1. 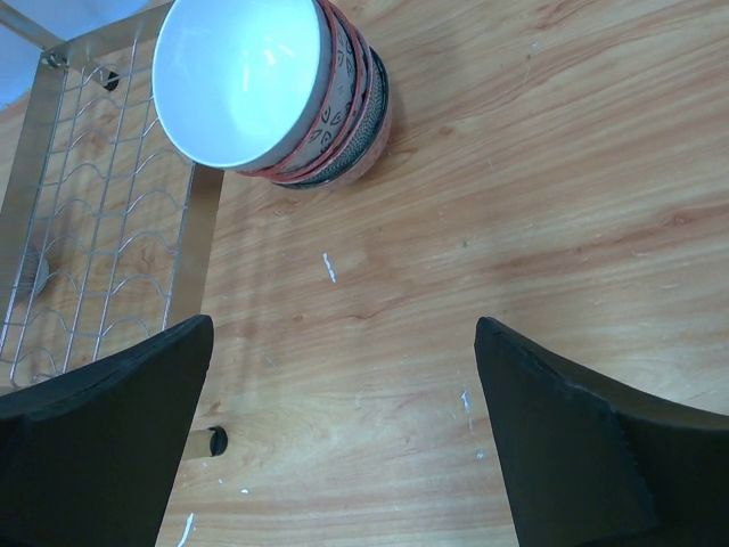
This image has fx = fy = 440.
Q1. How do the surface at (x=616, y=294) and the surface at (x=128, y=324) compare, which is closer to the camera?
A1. The surface at (x=616, y=294)

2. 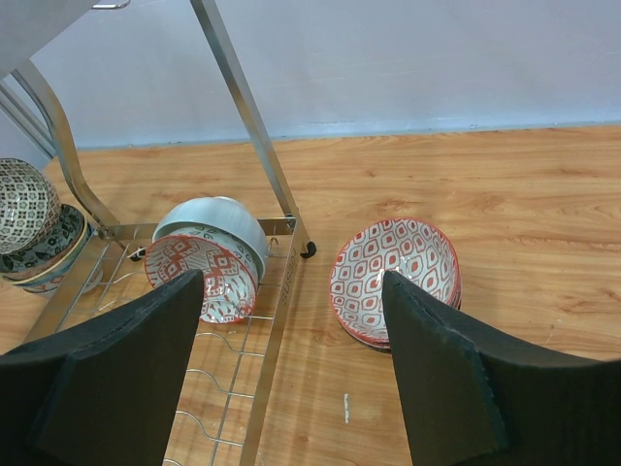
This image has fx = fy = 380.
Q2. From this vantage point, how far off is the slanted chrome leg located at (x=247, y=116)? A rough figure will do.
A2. 33 cm

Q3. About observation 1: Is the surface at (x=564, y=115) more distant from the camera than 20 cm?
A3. Yes

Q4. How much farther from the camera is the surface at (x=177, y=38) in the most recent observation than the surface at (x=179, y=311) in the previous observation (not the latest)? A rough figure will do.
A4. 26 cm

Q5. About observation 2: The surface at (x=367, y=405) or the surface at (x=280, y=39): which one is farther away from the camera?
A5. The surface at (x=280, y=39)

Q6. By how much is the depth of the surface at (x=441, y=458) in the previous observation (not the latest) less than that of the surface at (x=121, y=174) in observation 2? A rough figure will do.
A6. 43 cm

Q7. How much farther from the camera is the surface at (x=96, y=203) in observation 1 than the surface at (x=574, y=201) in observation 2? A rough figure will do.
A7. 8 cm

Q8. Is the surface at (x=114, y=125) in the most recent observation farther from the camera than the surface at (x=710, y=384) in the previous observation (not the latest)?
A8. Yes

